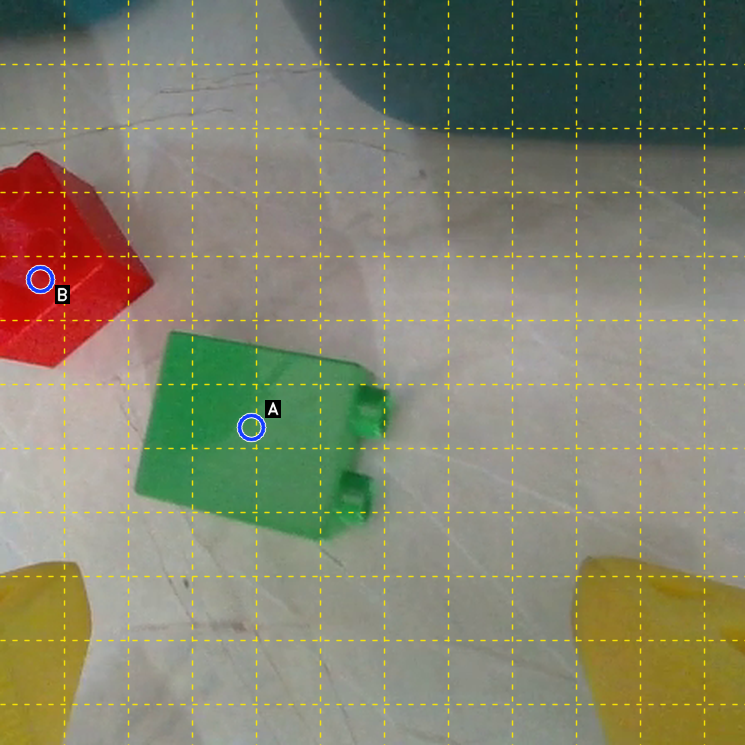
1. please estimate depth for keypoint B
12.9 centimeters.
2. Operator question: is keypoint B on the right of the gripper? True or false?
False.
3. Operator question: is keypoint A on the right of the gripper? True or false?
False.
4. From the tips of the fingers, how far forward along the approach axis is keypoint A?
3.1 centimeters.
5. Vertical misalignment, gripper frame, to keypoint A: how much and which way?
0.8 centimeters up.
